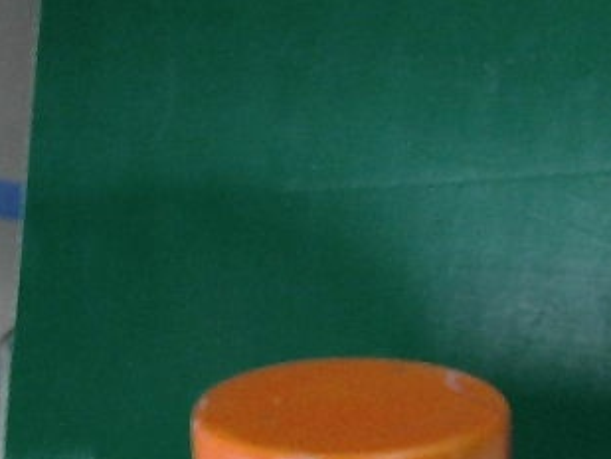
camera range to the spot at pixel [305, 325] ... 18.4 cm.
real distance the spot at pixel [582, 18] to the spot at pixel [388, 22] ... 3.7 cm.
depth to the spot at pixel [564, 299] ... 18.5 cm.
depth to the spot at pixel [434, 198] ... 18.1 cm.
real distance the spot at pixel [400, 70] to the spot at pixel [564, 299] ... 5.6 cm.
